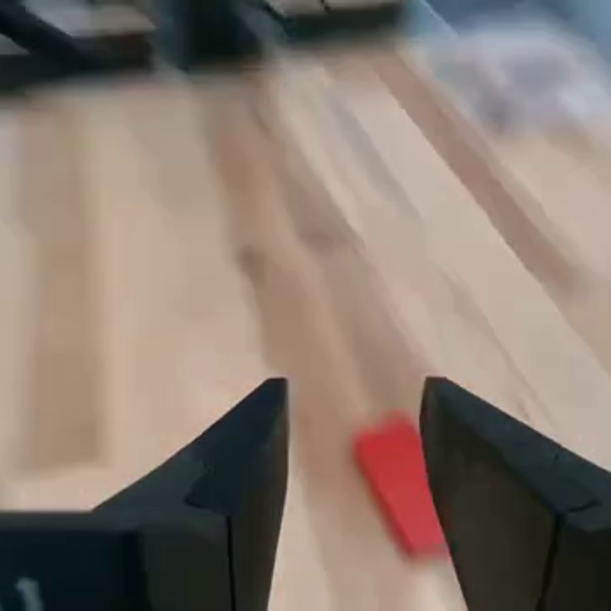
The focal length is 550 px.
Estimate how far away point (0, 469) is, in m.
0.271
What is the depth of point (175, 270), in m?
0.360
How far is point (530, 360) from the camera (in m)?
0.306
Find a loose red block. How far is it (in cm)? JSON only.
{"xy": [397, 484], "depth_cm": 24.6}
